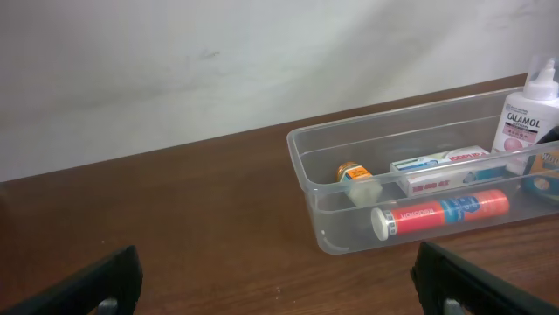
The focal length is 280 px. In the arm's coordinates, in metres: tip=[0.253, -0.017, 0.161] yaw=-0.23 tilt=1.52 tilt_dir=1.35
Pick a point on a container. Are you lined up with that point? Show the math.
Container: pixel (377, 139)
Spot straight below the gripper: below the image
Error right in the image ≈ 0.112 m
Error up in the image ≈ 0.267 m
Image right, in the arm's axes = (cos(yaw), sin(yaw)) = (cos(-0.23), sin(-0.23)) = (0.974, -0.228)
Image up, in the arm's axes = (-sin(yaw), cos(yaw)) = (0.228, 0.974)
Move = error right · image right + error up · image up = 0.112 · (0.974, -0.228) + 0.267 · (0.228, 0.974) = (0.170, 0.235) m
New position = tip + move = (0.253, -0.017) + (0.170, 0.235) = (0.423, 0.218) m
Length of the move = √(0.170² + 0.235²) = 0.290 m
Lined up (within 0.02 m)? 0.290 ≥ 0.02, so no
